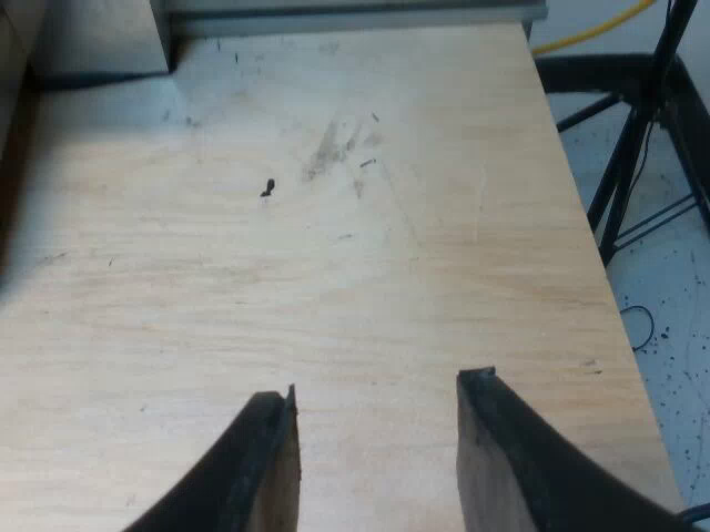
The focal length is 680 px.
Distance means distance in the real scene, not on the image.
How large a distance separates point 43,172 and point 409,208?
0.20 m

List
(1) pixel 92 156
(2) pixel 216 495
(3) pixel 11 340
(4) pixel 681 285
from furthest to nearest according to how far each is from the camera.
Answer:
1. (4) pixel 681 285
2. (1) pixel 92 156
3. (3) pixel 11 340
4. (2) pixel 216 495

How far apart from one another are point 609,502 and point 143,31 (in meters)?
0.38

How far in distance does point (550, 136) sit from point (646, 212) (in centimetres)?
109.0

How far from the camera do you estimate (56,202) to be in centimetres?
35.5

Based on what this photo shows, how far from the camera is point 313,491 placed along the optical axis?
0.27 m

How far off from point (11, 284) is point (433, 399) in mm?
206

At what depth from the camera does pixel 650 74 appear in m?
0.89

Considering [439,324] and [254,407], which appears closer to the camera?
[254,407]

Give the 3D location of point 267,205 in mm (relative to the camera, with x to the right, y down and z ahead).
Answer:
(-51, -38, 354)

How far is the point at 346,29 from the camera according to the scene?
437 millimetres

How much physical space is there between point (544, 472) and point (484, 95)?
0.34 m

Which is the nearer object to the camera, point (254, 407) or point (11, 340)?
point (254, 407)

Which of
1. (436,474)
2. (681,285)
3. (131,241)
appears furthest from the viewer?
(681,285)

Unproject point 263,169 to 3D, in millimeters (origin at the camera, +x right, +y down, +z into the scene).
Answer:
(-55, -60, 369)

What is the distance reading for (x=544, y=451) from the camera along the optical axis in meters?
0.10

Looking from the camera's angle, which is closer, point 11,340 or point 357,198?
point 11,340

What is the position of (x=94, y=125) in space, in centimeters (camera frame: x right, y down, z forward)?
(-15.3, -8.7, 38.8)

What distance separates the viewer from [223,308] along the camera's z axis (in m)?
0.32

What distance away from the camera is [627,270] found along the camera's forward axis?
129.0 cm

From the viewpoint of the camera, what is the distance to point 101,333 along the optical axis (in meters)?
0.31

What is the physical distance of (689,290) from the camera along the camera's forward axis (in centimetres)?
126.5
